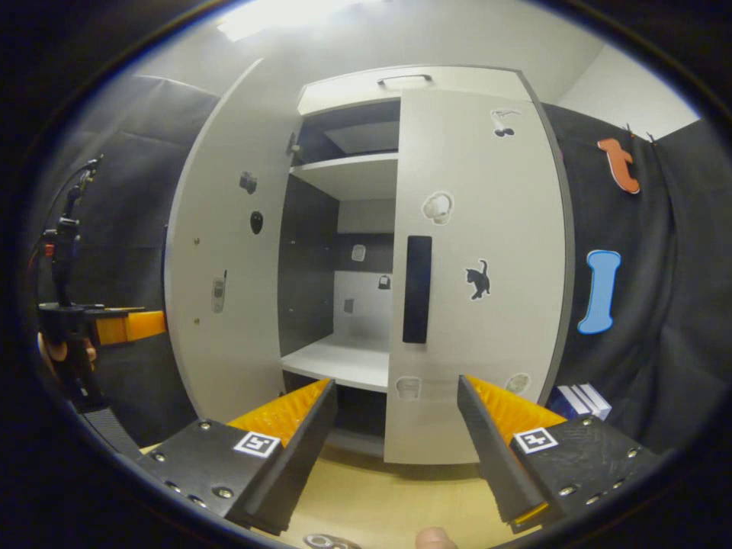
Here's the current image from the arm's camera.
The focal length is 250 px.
[request] The spot at column 556, row 351 — depth, in millimetres?
[reply] 259 millimetres.
[request] The spot at column 588, row 175 — depth, in millimetres?
[reply] 475 millimetres.
[request] The spot at column 604, row 265 — depth, in millimetres?
[reply] 491 millimetres.
[request] The spot at column 409, row 311 — depth, in millimetres?
[reply] 309 millimetres.
[request] The spot at column 351, row 170 — depth, in millimetres?
[reply] 450 millimetres.
[request] The spot at column 259, row 348 — depth, in millimetres?
[reply] 385 millimetres.
